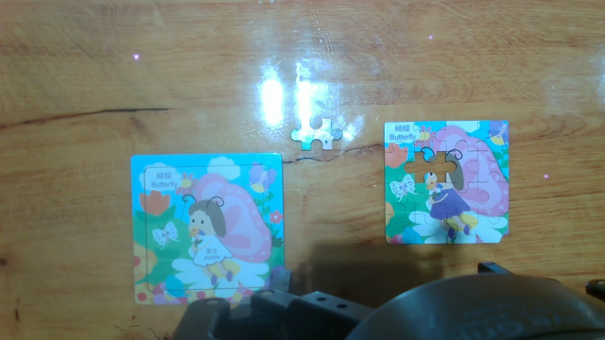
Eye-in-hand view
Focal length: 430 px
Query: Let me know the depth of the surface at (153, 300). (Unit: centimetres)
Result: 42.7 centimeters
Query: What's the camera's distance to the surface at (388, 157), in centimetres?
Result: 42.3 centimeters
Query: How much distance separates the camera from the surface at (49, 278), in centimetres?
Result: 43.0 centimeters
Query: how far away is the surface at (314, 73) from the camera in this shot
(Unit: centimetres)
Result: 42.5 centimeters
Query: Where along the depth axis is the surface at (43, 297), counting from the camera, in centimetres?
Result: 43.0 centimeters
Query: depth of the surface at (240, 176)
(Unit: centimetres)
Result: 42.5 centimeters
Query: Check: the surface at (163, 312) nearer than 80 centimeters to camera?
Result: Yes
